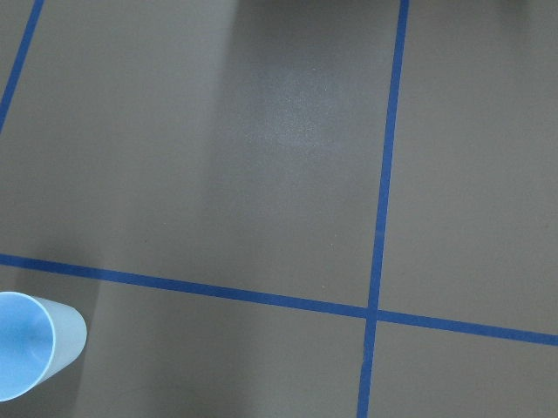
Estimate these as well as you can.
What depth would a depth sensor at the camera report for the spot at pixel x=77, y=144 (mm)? 406 mm.
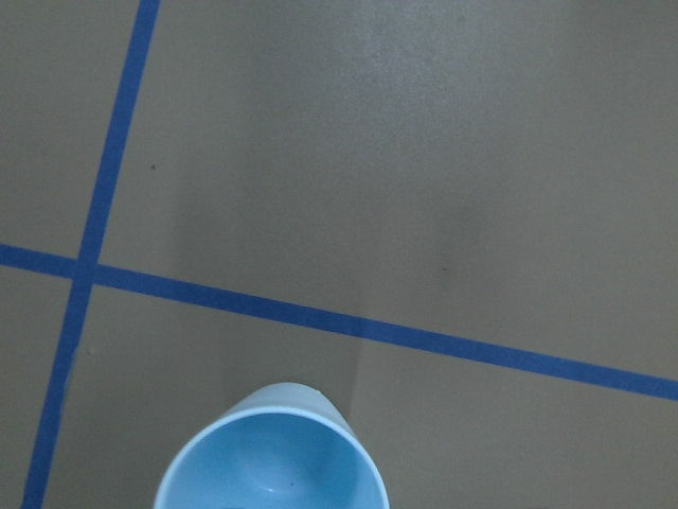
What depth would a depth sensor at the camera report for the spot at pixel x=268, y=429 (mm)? 239 mm.
